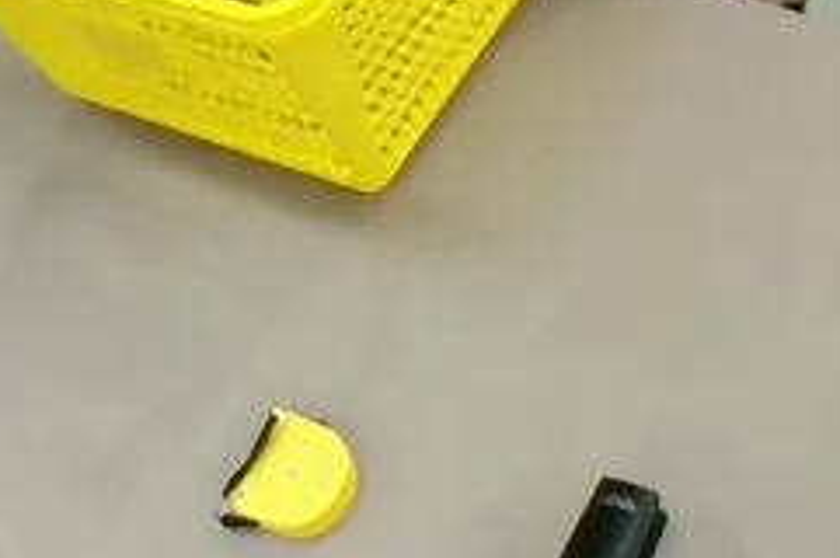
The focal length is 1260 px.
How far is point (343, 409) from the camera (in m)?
0.668
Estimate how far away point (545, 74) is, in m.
0.748
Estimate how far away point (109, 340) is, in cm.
73.5
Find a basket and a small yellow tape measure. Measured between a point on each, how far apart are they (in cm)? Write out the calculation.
Basket: pixel (311, 43), depth ≈ 59.1 cm
Small yellow tape measure: pixel (294, 483), depth ≈ 62.3 cm
Gap across the image ≈ 21.3 cm
Depth gap = 62.3 − 59.1 = 3.2 cm
Total distance = √(gap across the image² + depth gap²) = √(21.3² + 3.2²) = 21.5 cm
